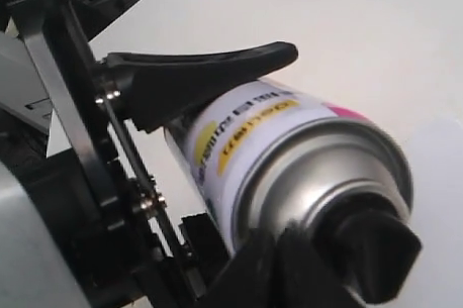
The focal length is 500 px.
1. aim check on the black nozzle at <375, 245>, tolerance 1.2cm
No
2. Please report the distance between the lens and the black nozzle at <375, 245>. (Unit: centimeters) Answer in a sentence.
From the lens, the black nozzle at <375, 245> is about 12.0cm away.
